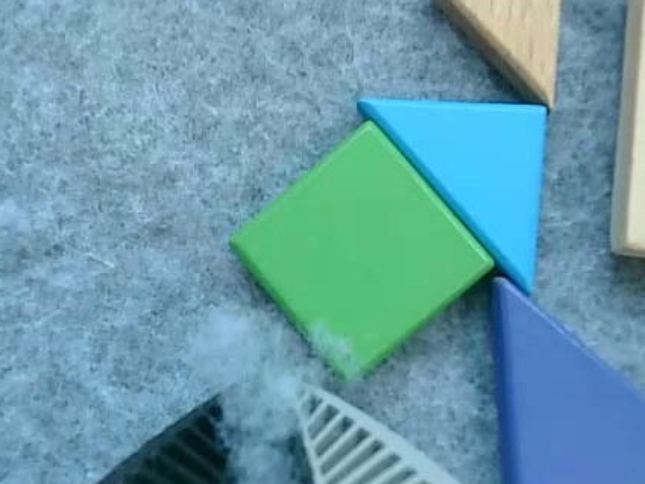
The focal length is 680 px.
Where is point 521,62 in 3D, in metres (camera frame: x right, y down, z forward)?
(0.035, -0.031, 0.124)

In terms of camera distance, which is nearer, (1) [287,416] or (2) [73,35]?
(1) [287,416]

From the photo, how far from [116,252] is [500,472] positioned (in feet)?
0.27

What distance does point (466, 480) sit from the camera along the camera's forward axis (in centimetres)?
12.4

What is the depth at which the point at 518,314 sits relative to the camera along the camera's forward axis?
0.12 m

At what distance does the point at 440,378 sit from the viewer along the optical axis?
127mm

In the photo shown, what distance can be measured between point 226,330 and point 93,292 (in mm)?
28

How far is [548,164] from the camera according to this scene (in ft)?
0.43

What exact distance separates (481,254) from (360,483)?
0.151 ft

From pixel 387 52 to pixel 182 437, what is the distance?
81 mm

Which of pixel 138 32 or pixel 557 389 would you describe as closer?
pixel 557 389

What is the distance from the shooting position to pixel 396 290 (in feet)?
0.39

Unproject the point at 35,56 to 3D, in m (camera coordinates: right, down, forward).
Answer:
(-0.058, -0.037, 0.140)

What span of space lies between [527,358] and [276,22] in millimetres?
80

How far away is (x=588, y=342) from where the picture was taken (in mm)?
126

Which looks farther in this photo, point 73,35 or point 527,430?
point 73,35

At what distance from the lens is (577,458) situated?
114 millimetres

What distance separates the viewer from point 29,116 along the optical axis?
138 mm

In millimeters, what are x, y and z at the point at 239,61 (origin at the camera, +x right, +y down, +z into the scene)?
(-16, -35, 137)

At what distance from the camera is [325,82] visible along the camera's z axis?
13.5 cm

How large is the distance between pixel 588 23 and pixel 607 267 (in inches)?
1.81
